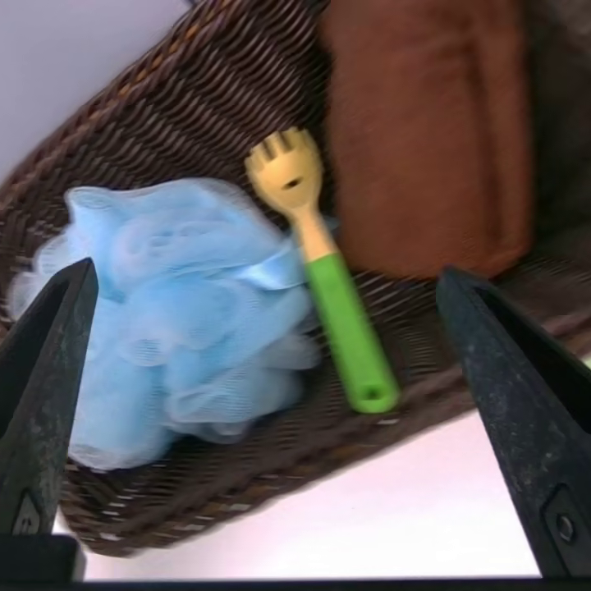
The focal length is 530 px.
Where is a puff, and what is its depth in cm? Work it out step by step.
Pixel: (184, 313)
Edge pixels: (130, 189), (193, 435)
Span in pixels = sqrt((193 - 130)^2 + (435 - 189)^2) = 254 px
Actual span: about 11.8 cm
Depth = focal length * actual span / span in pixels = 530 * 11.8 / 254 = 24.6 cm
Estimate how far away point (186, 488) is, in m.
0.23
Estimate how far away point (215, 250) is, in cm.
23.3
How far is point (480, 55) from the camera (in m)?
0.19
